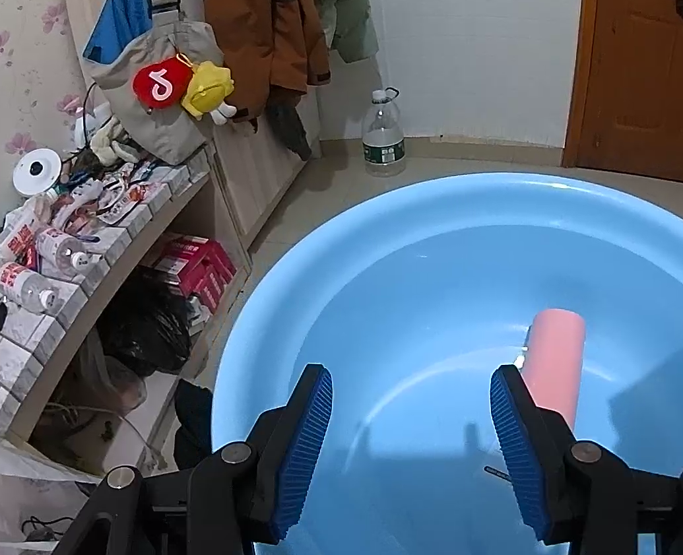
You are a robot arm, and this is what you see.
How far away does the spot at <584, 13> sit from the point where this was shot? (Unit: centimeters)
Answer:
Approx. 99.7 centimeters
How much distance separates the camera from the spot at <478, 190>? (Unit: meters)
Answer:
Approx. 0.226 meters
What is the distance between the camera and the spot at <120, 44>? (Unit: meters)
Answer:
Approx. 0.690 meters
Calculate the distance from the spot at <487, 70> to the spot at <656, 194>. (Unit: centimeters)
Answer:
Approx. 84.7 centimeters
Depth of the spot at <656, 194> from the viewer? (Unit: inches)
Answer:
Approx. 48.3 inches
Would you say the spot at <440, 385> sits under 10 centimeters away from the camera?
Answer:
No
